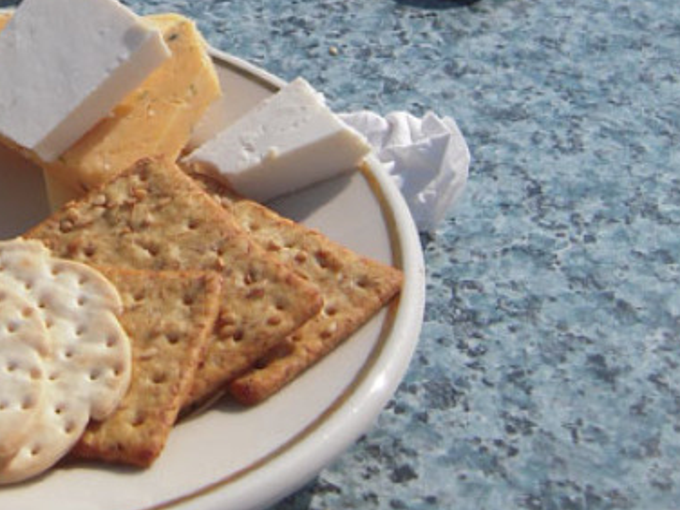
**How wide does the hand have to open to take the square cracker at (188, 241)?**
About 5.2 cm

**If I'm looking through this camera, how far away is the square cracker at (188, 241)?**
About 46.8 cm

